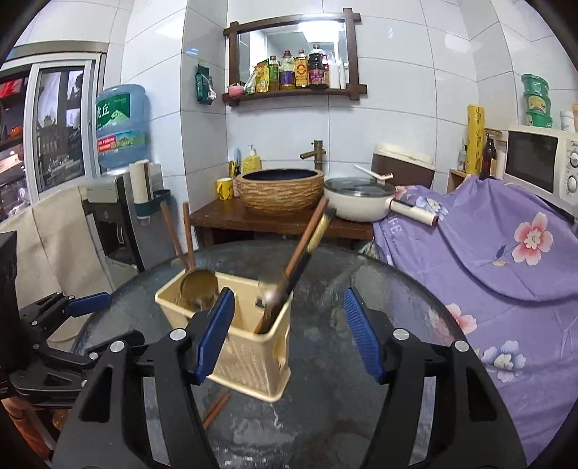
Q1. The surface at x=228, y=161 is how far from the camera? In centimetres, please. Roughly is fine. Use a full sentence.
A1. The surface at x=228, y=161 appears at a camera distance of 124 cm.

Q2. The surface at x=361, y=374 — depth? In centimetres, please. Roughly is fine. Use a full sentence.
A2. The surface at x=361, y=374 appears at a camera distance of 26 cm.

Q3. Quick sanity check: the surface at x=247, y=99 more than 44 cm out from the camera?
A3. Yep.

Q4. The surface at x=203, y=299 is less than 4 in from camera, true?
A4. Nope.

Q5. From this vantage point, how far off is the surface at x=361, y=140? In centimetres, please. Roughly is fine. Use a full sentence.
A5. From the lens, the surface at x=361, y=140 is about 103 cm away.

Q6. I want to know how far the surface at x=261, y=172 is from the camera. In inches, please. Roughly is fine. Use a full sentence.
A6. The surface at x=261, y=172 is at a depth of 42 in.

